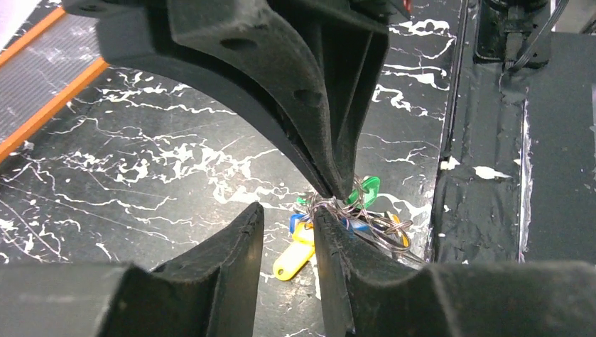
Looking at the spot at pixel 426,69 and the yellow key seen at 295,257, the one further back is the spot at pixel 426,69.
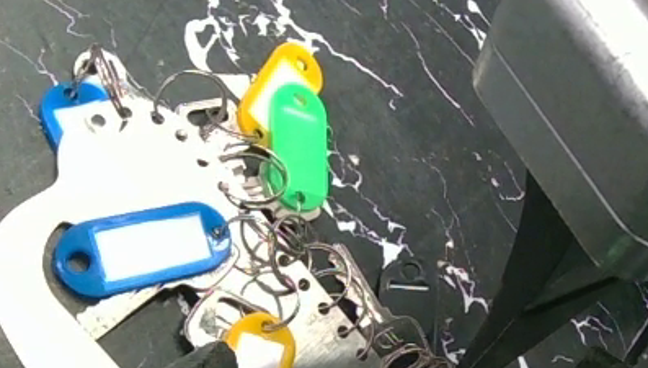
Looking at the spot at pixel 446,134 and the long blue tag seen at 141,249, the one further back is the spot at pixel 446,134.
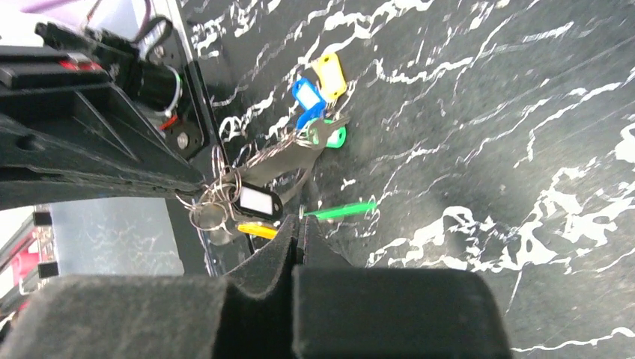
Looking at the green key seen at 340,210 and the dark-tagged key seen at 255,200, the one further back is the green key.
